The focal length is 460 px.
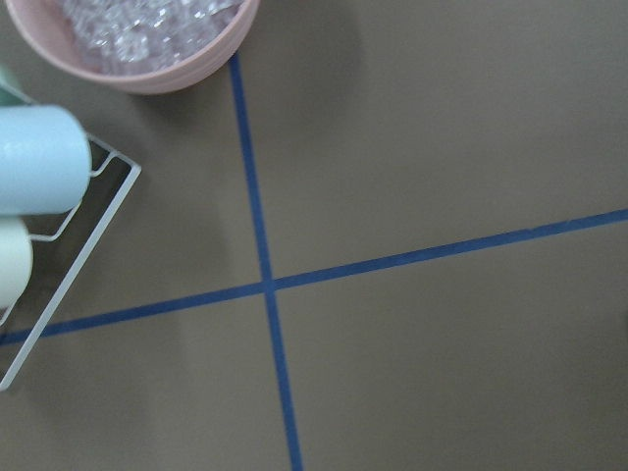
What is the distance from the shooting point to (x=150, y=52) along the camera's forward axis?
0.363 meters

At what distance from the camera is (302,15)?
0.424 m

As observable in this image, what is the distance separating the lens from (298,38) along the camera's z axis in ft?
1.387

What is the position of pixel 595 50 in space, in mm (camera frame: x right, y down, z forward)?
(255, -171, 412)

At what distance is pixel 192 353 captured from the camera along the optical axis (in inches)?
15.79

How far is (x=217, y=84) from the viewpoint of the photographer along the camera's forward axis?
1.381ft

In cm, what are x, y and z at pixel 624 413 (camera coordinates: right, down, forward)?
(26.3, 14.9, 38.4)

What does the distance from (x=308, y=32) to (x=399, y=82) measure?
0.097 metres

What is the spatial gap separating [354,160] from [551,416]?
0.278 metres

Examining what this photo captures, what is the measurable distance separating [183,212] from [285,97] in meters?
0.140

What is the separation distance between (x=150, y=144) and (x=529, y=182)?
34.3cm

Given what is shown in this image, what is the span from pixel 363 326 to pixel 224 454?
163 millimetres

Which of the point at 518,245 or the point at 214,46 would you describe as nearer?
the point at 214,46

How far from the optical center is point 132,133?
0.420 meters

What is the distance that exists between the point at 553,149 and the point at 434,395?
24.1 cm

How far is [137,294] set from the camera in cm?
40.7

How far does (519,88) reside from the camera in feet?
1.350

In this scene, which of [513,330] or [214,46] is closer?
[214,46]

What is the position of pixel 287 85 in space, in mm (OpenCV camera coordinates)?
(-25, -140, 419)

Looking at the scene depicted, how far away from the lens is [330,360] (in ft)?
1.301
